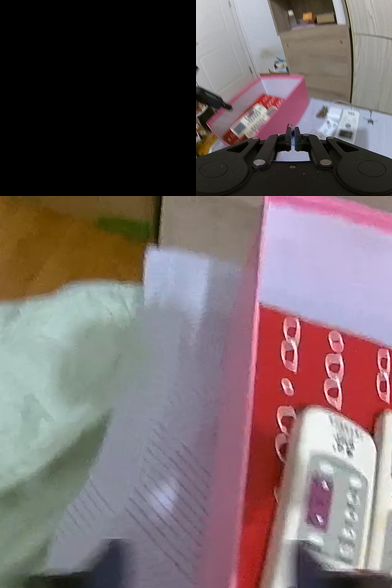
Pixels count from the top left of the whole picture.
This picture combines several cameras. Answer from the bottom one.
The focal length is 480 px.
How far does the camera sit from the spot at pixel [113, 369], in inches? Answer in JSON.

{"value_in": 27.1}

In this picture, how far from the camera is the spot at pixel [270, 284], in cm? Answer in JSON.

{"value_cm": 29.9}

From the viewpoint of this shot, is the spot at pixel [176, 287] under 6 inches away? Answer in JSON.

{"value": false}

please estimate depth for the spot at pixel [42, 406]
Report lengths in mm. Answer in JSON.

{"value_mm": 640}

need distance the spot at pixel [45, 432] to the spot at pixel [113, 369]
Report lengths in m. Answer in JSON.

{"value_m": 0.138}

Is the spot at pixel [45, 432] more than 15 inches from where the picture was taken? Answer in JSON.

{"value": true}

